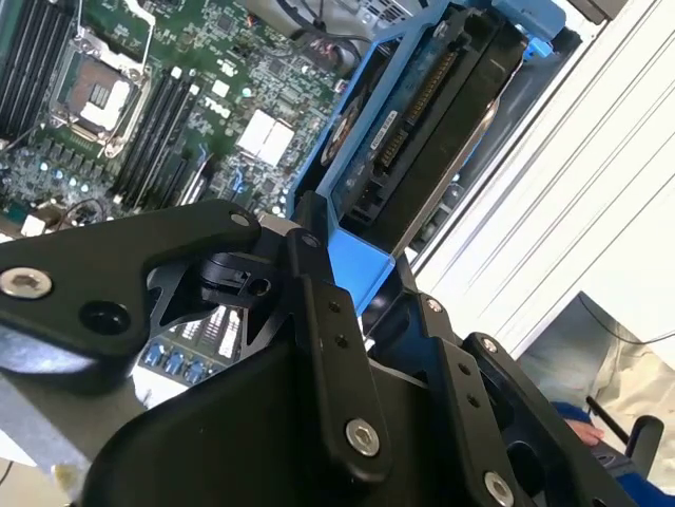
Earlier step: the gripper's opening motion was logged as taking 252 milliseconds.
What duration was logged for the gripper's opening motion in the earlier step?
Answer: 252 milliseconds
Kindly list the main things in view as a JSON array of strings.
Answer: ["black gripper", "green circuit board", "processor socket", "black memory slots", "blue bracket", "white ridged surface", "dark cable", "person's hand"]
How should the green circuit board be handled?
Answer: It should be held by its edges, with the power disconnected and precautions taken against static discharge.
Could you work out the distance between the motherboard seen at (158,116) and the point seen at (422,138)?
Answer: 36.0 centimetres
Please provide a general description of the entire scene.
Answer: A black robotic gripper reaches towards the interior of an open computer or server, where a green circuit board is exposed. A bright blue bracket holding dark components sits beside the board, next to a white ridged surface. At the lower right, part of a person's hand and blue clothing can be seen.
